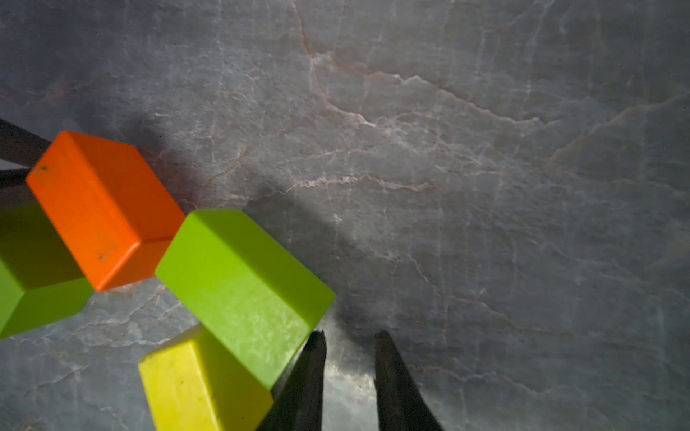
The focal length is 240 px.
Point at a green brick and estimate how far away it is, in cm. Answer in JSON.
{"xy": [248, 289], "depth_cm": 8.0}
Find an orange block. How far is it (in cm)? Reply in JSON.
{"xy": [116, 216], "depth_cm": 9.4}
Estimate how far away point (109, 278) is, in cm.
9.3
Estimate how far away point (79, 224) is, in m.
0.10
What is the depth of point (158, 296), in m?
0.13
